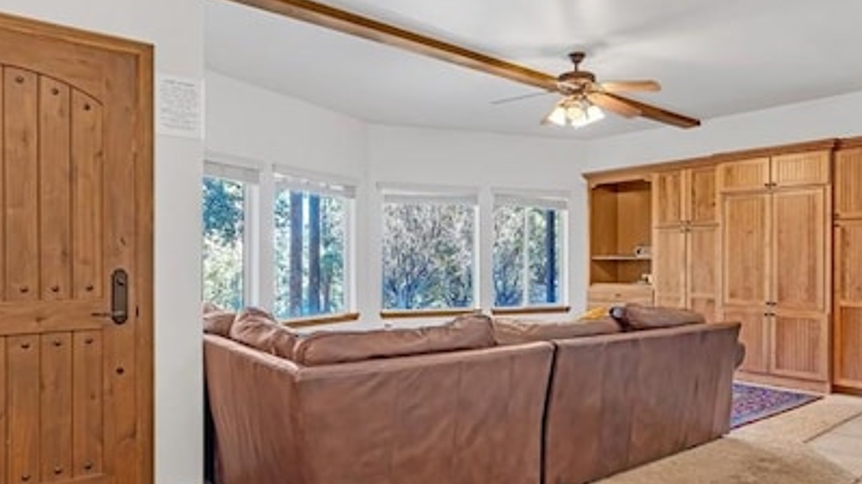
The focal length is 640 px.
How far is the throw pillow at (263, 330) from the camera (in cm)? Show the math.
Opposite edges: (232, 321), (295, 343)
Actual span ≈ 28.3 cm
Span in pixels = √((295 − 232)² + (343 − 321)²) = 67 px
Distance from the camera = focal length × actual span ÷ span in pixels = 640 × 28.3 ÷ 67 = 270.3 cm
